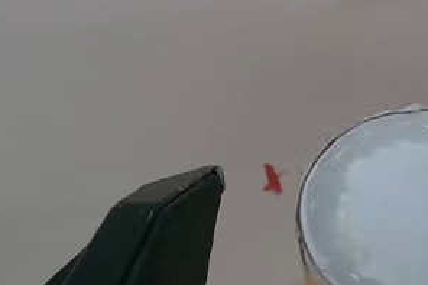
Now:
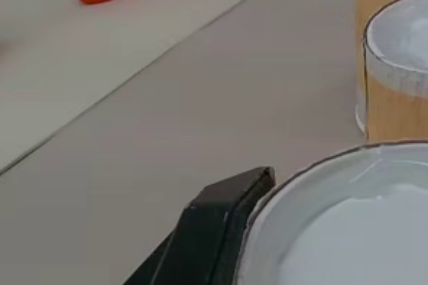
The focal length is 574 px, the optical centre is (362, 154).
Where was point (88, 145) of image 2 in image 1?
out of view
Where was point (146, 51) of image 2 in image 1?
out of view
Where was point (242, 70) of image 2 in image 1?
out of view
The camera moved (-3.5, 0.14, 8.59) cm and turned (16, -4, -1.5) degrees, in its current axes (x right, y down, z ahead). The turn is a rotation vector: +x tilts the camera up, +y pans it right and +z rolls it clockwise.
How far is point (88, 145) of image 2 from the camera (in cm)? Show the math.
In image 1: out of view, so can't triangulate
Estimated depth ≈ 27.2 cm
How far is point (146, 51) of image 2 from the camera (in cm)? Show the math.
In image 1: out of view, so can't triangulate
Estimated depth ≈ 35.5 cm
